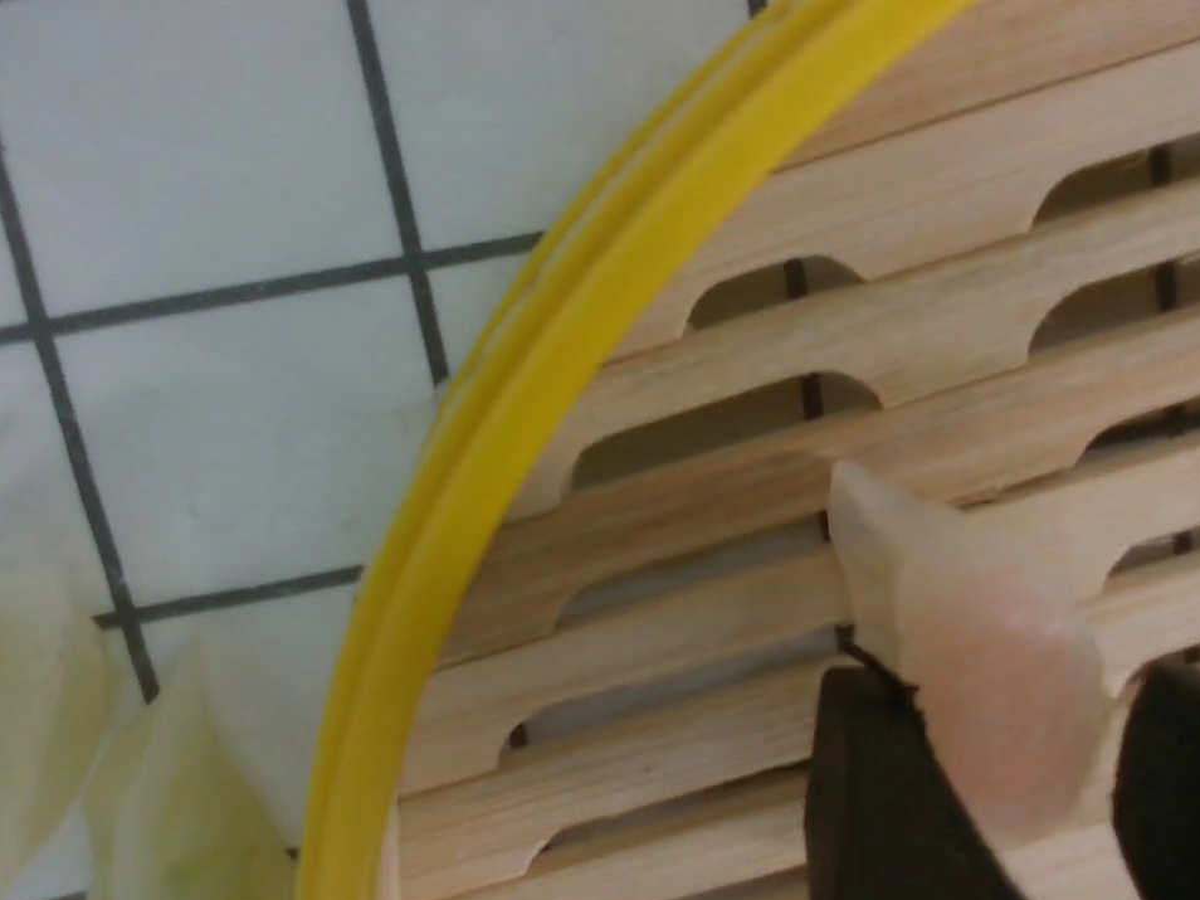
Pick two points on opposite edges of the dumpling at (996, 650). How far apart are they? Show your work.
True size ≈ 3.6 cm
Endpoints: (884, 480), (1085, 786)
Size in pixels = √((1085 - 884)² + (786 - 480)²) = 366 px
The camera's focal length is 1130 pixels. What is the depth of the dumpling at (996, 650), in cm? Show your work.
Depth = focal length · true size / size in pixels = 1130 · 3.6 / 366 = 11.1 cm
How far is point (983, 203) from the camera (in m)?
0.119
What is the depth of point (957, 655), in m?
0.110
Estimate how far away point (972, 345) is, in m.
0.122
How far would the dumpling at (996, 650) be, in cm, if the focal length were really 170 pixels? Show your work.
Depth = focal length · true size / size in pixels = 170 · 3.6 / 366 = 1.7 cm
